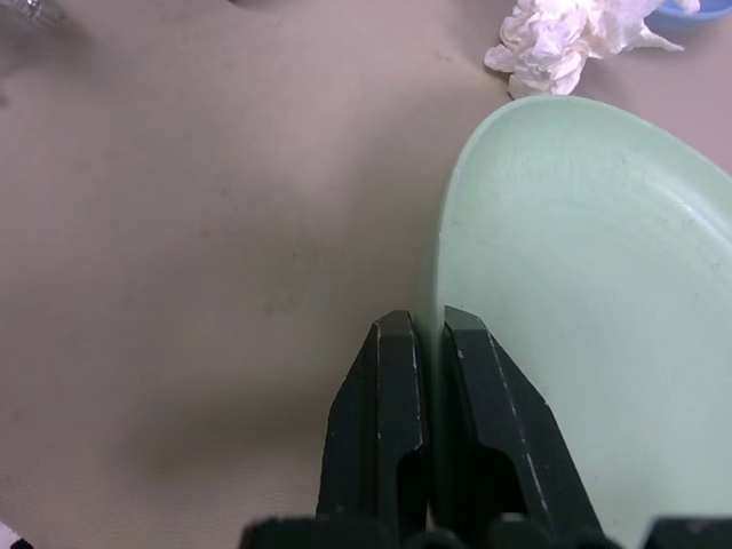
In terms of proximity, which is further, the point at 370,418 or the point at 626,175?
the point at 626,175

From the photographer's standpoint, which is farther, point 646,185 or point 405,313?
point 646,185

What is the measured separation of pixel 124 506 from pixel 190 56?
0.116 m

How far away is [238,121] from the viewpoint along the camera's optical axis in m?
0.127

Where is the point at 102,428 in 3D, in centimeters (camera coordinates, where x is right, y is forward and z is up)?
(-5.3, 9.2, -3.2)

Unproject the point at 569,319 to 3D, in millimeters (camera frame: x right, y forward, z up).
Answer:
(62, 133, -13)

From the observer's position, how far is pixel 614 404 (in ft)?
0.413

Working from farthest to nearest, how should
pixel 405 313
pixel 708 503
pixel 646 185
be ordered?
pixel 646 185 > pixel 708 503 > pixel 405 313

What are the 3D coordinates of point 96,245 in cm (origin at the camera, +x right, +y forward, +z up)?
(-6.1, 10.4, 0.7)

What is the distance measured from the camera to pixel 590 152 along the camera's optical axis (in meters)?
0.155

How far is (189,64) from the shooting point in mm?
128

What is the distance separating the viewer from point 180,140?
4.71 inches

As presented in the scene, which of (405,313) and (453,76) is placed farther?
(453,76)

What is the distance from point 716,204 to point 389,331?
0.163 m

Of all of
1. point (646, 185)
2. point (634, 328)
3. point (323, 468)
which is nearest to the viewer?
point (323, 468)

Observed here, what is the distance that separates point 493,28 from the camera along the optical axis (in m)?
0.184

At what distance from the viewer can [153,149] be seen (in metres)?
0.116

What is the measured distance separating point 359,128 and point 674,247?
12.6cm

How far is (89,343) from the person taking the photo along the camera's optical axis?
97 mm

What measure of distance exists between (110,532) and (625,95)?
0.240 m

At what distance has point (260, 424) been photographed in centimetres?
10.2

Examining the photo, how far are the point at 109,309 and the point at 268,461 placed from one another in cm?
4.9
